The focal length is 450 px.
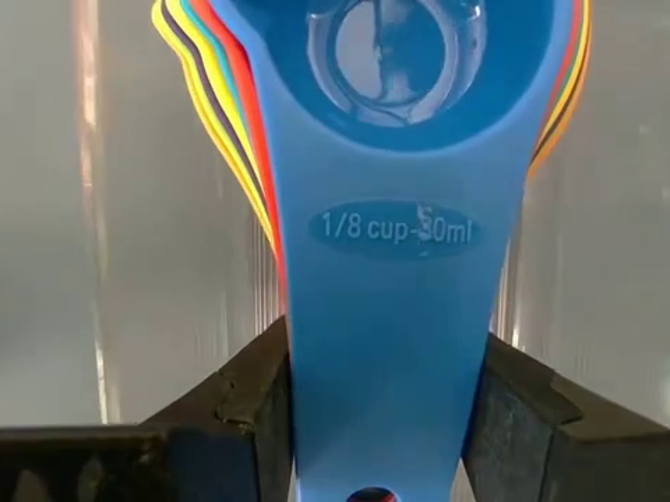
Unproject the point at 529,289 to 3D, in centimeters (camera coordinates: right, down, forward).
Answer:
(10.5, 2.1, 24.5)

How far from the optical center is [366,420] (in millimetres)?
82

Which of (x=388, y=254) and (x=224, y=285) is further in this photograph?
(x=224, y=285)

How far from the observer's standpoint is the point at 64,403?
257 millimetres

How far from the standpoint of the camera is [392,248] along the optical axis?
0.232 feet

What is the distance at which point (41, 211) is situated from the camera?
23.8cm

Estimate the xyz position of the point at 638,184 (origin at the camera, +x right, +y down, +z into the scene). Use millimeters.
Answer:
(163, -36, 243)

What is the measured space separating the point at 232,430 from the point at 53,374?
9.87 inches

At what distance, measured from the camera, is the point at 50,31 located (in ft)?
0.733

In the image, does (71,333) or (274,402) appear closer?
(274,402)

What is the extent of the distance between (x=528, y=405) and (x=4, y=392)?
11.63 inches

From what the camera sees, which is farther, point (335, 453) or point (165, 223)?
point (165, 223)

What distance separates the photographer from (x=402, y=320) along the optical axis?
0.248ft

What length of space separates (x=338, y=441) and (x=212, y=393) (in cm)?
2.9

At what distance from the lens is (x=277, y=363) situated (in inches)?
3.07

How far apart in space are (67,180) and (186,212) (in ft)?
0.213

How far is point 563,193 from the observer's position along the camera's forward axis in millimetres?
244
